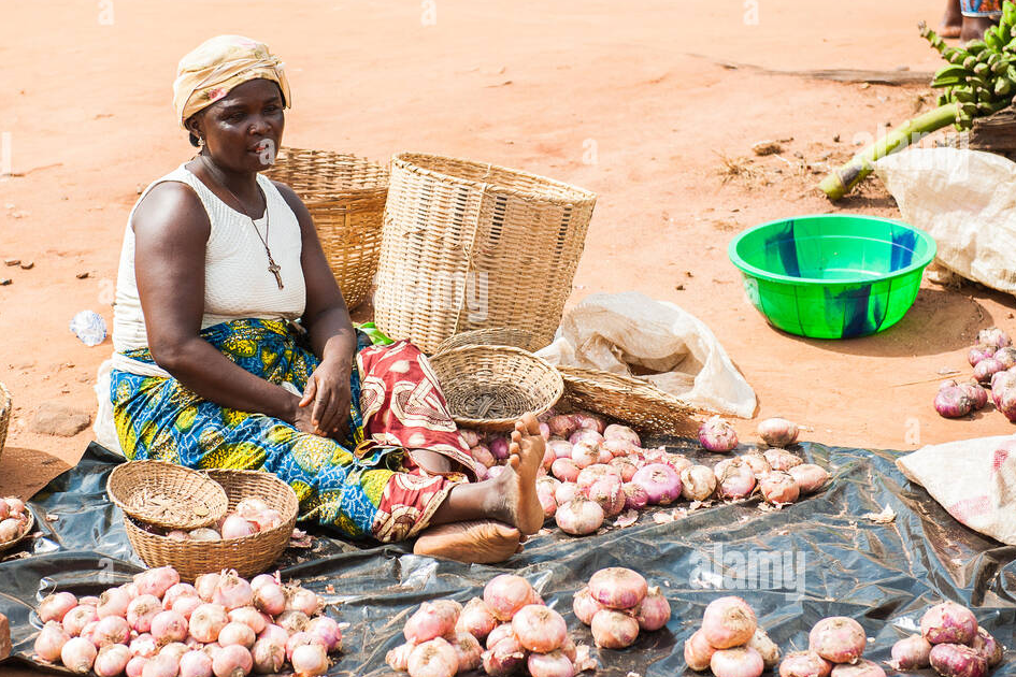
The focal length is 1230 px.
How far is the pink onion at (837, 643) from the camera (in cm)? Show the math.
Edges: (808, 640), (866, 640)
Physical size ≈ 12.6 cm
Apparent size = 866 - 808 = 58 px
Distance = focal length × physical size / apparent size = 1230 × 12.6 / 58 = 267.2 cm
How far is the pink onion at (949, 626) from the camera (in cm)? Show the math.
Edges: (919, 624), (978, 624)
Physical size ≈ 12.9 cm
Apparent size = 978 - 919 = 59 px
Distance = focal length × physical size / apparent size = 1230 × 12.9 / 59 = 268.9 cm
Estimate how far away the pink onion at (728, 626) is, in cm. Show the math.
Edges: (700, 626), (757, 626)
Physical size ≈ 12.5 cm
Apparent size = 757 - 700 = 57 px
Distance = focal length × physical size / apparent size = 1230 × 12.5 / 57 = 269.7 cm
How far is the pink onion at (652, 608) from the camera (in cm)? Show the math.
Edges: (652, 587), (652, 631)
Physical size ≈ 10.4 cm
Apparent size = 631 - 587 = 44 px
Distance = focal length × physical size / apparent size = 1230 × 10.4 / 44 = 290.7 cm
